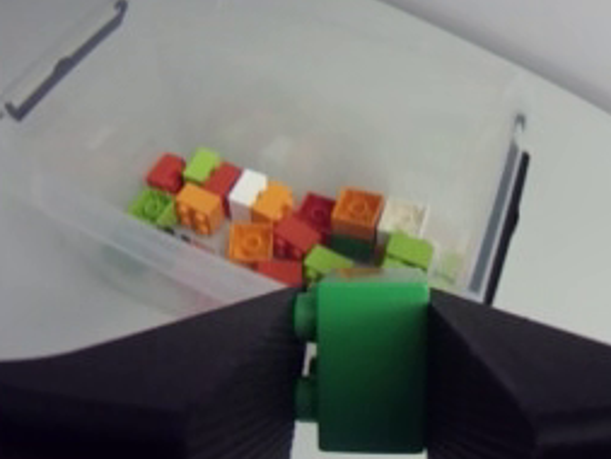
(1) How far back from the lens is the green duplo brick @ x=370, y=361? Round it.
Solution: 0.10 metres
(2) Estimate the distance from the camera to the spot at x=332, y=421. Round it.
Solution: 0.10 metres
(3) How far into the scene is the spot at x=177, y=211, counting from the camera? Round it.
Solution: 0.42 metres
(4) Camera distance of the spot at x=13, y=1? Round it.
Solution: 0.65 metres
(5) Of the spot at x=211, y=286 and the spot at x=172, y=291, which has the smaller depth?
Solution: the spot at x=211, y=286
